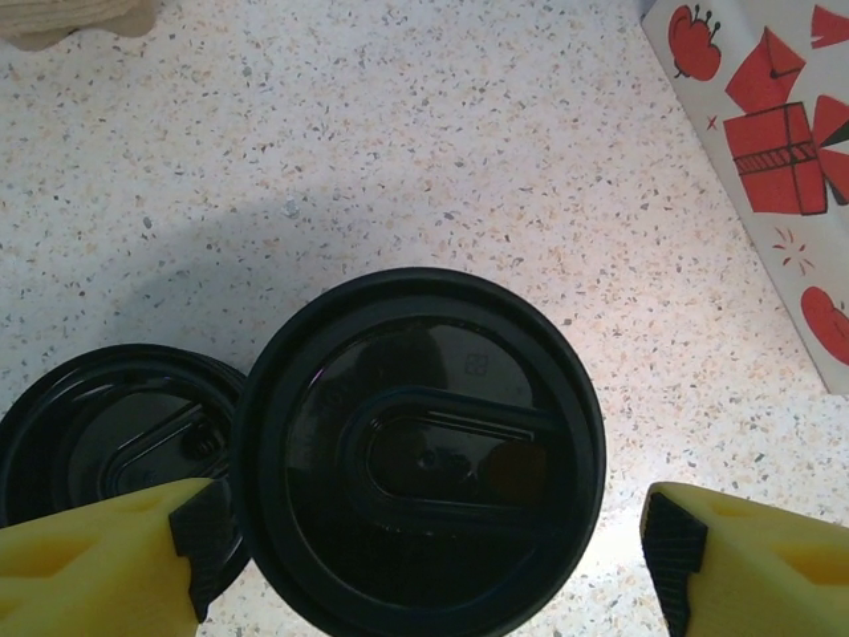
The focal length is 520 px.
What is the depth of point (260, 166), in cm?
23.8
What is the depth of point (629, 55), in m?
0.263
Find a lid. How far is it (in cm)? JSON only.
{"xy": [419, 437], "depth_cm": 11.6}
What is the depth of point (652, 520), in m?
0.089
